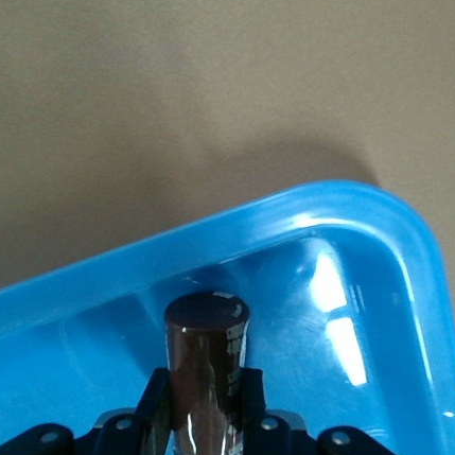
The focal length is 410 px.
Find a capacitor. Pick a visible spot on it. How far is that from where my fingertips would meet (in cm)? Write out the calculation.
Where the fingertips would meet: at (206, 407), depth ≈ 16.4 cm
Capacitor: at (206, 381), depth ≈ 13.3 cm
Ahead = object depth - fingertip depth = 13.3 - 16.4 = -3.1 cm
Right of the fingertips ≈ 0.2 cm
Down from the fingertips ≈ -2.0 cm
Straight-line distance = √(ahead² + right² + down²) = √((-3.1)² + 0.2² + (-2.0)²) = 3.7 cm
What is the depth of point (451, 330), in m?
0.127
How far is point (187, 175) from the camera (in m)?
0.144
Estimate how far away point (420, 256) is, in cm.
11.8
